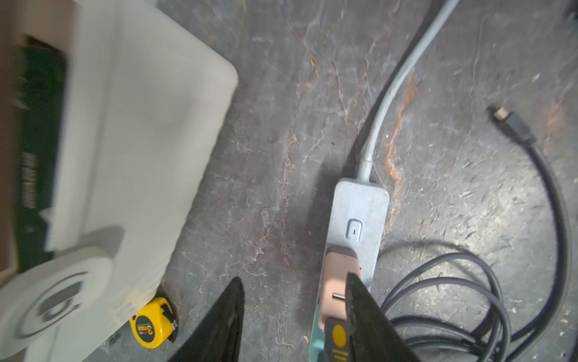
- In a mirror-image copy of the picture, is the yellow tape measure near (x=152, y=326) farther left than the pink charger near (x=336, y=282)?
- no
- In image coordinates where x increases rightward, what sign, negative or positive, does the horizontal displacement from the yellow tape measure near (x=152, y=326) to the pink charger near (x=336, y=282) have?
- positive
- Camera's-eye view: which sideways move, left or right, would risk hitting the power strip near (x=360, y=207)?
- right
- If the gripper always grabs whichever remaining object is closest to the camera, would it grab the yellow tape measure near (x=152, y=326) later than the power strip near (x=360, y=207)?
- yes
